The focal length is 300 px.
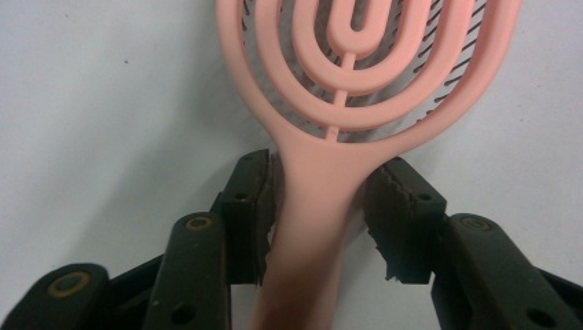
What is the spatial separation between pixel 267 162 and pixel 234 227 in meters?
0.025

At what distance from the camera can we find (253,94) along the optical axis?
2.96 inches

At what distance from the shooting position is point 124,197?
11.0 centimetres

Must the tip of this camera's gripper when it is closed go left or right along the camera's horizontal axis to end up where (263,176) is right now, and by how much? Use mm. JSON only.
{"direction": "left", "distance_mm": 17}

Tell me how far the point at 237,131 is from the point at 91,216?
0.208 ft

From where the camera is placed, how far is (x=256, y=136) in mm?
108

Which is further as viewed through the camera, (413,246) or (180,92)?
(180,92)

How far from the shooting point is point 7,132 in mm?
111

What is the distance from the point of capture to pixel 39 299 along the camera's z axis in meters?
0.050

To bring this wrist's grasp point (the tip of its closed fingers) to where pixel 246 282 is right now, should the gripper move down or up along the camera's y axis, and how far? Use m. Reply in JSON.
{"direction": "down", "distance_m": 0.021}

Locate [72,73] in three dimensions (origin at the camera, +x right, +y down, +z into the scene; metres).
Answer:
(-0.081, -0.034, 0.110)

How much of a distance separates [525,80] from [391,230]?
8.0cm

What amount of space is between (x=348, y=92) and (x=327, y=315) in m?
0.059

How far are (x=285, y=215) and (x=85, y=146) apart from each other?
84 mm

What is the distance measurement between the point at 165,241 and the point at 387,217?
0.261ft

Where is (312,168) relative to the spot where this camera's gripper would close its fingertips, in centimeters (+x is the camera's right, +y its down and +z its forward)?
(-0.4, -0.7, -3.9)

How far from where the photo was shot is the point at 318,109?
7.9 cm

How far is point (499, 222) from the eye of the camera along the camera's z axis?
106 millimetres

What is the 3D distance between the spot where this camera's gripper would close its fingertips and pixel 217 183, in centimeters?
3.7

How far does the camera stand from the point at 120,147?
0.360 ft

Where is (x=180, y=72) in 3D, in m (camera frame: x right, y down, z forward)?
(-0.040, -0.034, 0.108)

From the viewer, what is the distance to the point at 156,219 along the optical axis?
110mm

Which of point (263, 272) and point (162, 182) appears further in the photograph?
point (162, 182)

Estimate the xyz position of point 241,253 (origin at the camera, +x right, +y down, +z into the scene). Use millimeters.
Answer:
(-12, 21, 71)

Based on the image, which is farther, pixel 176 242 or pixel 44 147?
pixel 44 147
